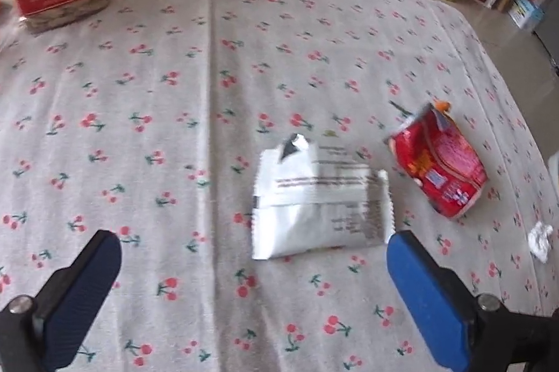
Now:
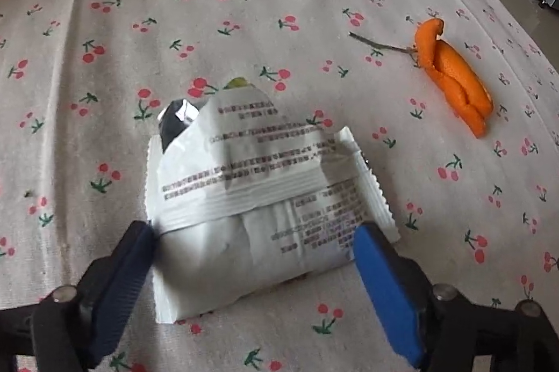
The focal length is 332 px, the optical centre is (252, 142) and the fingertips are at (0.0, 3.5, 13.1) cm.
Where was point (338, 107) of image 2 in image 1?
[376, 148]
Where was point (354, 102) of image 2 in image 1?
[385, 146]
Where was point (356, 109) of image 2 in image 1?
[386, 152]
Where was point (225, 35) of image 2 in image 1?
[313, 87]
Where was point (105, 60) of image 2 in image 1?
[236, 88]
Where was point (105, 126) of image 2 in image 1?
[240, 133]
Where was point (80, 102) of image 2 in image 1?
[223, 114]
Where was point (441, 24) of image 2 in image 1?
[449, 106]
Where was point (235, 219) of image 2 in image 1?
[316, 206]
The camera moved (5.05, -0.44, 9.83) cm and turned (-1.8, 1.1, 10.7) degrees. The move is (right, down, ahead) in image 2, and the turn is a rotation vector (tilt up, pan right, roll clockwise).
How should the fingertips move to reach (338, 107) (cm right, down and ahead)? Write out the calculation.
Same point in image 1: (376, 148)
Lens distortion: too large to triangulate
Estimated depth ~ 15.7 cm
Right of the camera = (x - centre x) * depth / focal length = (338 - 252) * 15.7 / 332 = 4.1 cm
Down from the camera = (y - centre y) * depth / focal length = (107 - 142) * 15.7 / 332 = -1.7 cm
From the fingertips = (right, down, depth) - fingertips = (4.1, -1.7, 15.7) - (0.0, 3.5, 13.1) = (4.1, -5.2, 2.6) cm
Between the fingers? no
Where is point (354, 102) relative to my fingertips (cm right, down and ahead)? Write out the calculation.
Same point in image 1: (385, 146)
Lens distortion: too large to triangulate
Estimated depth ~ 15.9 cm
Right of the camera ~ 5.1 cm
Down from the camera ~ -2.0 cm
From the fingertips = (right, down, depth) - fingertips = (5.1, -2.0, 15.9) - (0.0, 3.5, 13.1) = (5.1, -5.5, 2.8) cm
Between the fingers? no
